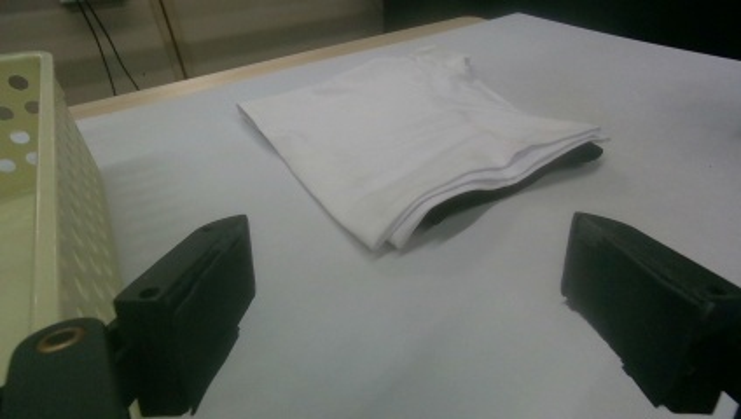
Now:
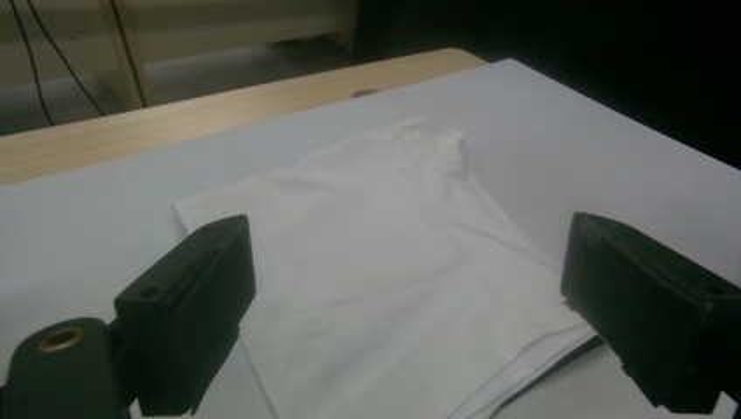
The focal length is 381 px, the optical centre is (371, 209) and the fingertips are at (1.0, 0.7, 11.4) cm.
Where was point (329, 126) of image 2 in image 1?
[355, 61]
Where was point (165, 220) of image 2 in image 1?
[232, 120]
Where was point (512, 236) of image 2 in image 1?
[508, 108]
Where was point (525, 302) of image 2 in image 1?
[518, 138]
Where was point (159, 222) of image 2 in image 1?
[227, 121]
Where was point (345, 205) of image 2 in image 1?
[369, 100]
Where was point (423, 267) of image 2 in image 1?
[432, 127]
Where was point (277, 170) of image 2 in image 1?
[315, 86]
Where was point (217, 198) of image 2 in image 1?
[272, 102]
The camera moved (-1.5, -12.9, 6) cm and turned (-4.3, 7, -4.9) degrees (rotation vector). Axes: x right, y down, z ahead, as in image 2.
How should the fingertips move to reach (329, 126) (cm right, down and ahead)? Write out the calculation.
Same point in image 1: (355, 61)
Lens distortion: small
Corrected for the turn = (355, 61) rotated by (4.3, -7, 4.9) degrees = (321, 22)
Shift in y = 22 - 126 = -104 px
Pixels from centre = 22 - 209 = -187 px
Depth = (focal length × move down - pixels from centre × move ahead) / shift = (381 × (-12.9) - (-187) × 6) / (-104) = (-4914.9 - (-1122)) / (-104) = -3792.9 / (-104) = 36.5 cm
Right of the camera = (x - centre x) × depth / focal length = (329 - 371) × 36.5 / 381 = -4.0 cm
Down from the camera = (y - centre y) × depth / focal length = (126 - 209) × 36.5 / 381 = -8.0 cm
Offset = (right, down, depth) - fingertips = (-4.0, -8.0, 36.5) - (1.0, 0.7, 11.4) = (-5.0, -8.7, 25.1) cm
Would the fingertips close on that exact spot? no
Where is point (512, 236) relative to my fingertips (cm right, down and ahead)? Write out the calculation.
Same point in image 1: (508, 108)
Lens distortion: small
Corrected for the turn = (508, 108) rotated by (4.3, -7, 4.9) degrees = (469, 91)
Shift in y = 91 - 236 = -145 px
Pixels from centre = 91 - 209 = -118 px
Depth = (focal length × move down - pixels from centre × move ahead) / shift = (381 × (-12.9) - (-118) × 6) / (-145) = (-4914.9 - (-708)) / (-145) = -4206.9 / (-145) = 29.0 cm
Right of the camera ≈ 10.9 cm
Down from the camera ≈ 2.1 cm
Offset = (right, down, depth) - fingertips = (10.9, 2.1, 29.0) - (1.0, 0.7, 11.4) = (9.9, 1.4, 17.6) cm
Would the fingertips close on that exact spot? no
